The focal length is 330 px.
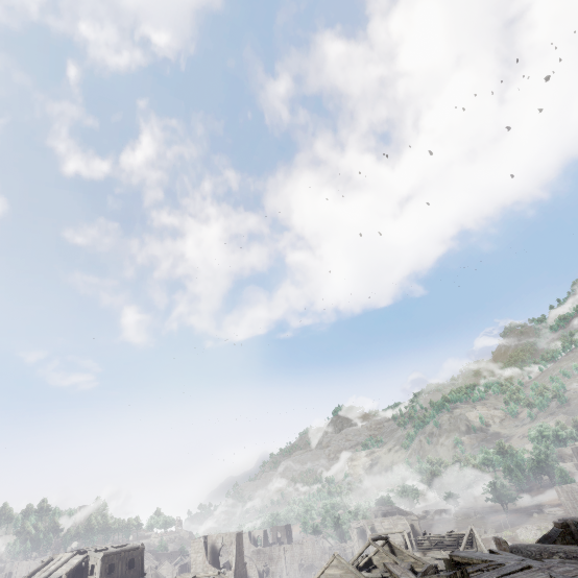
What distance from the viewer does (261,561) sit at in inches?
2835

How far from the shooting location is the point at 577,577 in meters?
5.14

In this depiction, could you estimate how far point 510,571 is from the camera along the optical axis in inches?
249

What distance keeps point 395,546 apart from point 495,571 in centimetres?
4246

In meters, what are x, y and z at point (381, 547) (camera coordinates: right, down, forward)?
(10.10, 29.40, 35.91)

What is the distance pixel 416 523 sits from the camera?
2343 inches

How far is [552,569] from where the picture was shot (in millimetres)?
5879

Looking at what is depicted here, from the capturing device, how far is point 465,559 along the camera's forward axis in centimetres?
774

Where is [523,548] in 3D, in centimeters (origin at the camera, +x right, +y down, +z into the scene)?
(608, 693, 863)

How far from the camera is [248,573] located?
209ft

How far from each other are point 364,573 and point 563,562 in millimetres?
39168

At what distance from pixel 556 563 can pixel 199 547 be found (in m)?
51.3

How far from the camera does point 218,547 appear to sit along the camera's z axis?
1868 inches

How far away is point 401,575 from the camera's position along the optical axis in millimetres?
8037

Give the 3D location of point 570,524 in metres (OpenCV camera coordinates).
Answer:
(20.79, 17.95, 24.89)

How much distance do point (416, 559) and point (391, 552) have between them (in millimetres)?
2913
